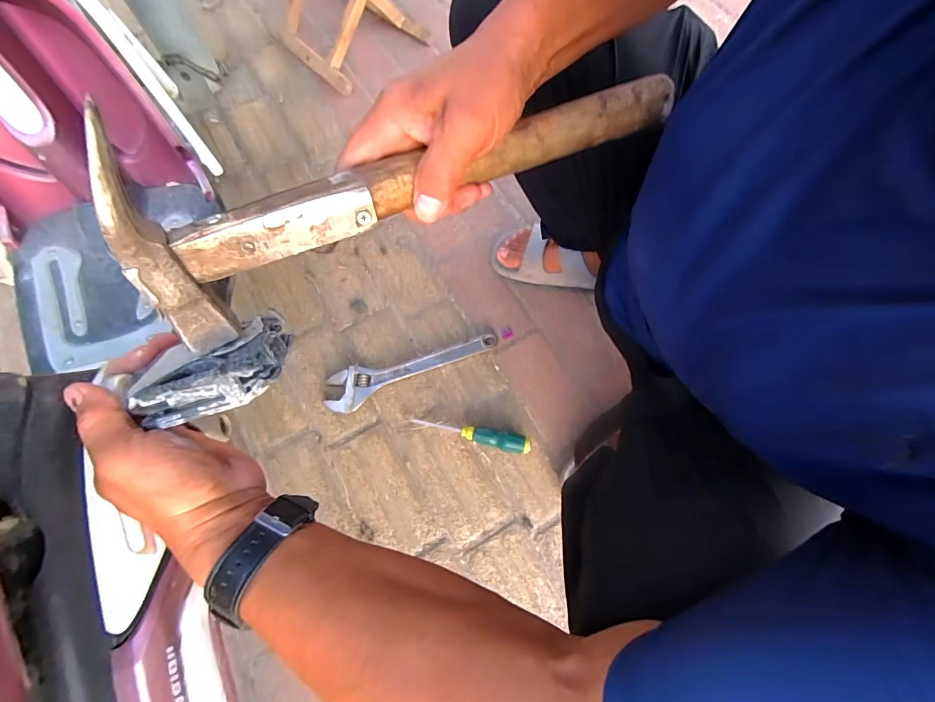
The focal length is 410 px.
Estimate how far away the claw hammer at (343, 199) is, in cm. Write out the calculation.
Edge pixels: (86, 147), (667, 117)
Actual size across the view ≈ 38.8 cm
Apparent size = √((667 − 86)² + (147 − 117)²) = 582 px
Depth = focal length × actual size / apparent size = 410 × 38.8 / 582 = 27.3 cm
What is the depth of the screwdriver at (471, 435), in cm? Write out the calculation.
Edge pixels: (410, 422), (531, 443)
Actual size across the view ≈ 18.9 cm
Apparent size = √((531 − 410)² + (443 − 422)²) = 123 px
Depth = focal length × actual size / apparent size = 410 × 18.9 / 123 = 63.0 cm
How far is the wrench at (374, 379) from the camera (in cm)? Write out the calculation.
Edge pixels: (326, 407), (491, 333)
Actual size across the view ≈ 29.4 cm
Apparent size = √((491 − 326)² + (407 − 333)²) = 181 px
Depth = focal length × actual size / apparent size = 410 × 29.4 / 181 = 66.6 cm
